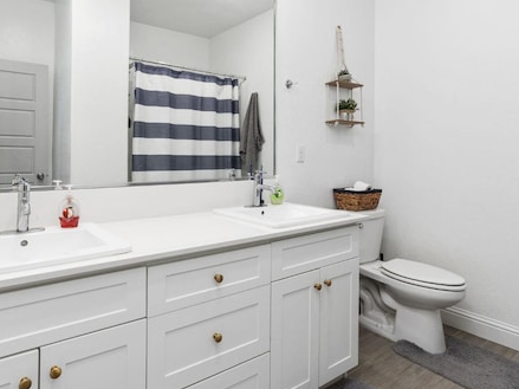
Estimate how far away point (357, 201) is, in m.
2.494
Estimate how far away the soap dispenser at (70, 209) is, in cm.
145.2
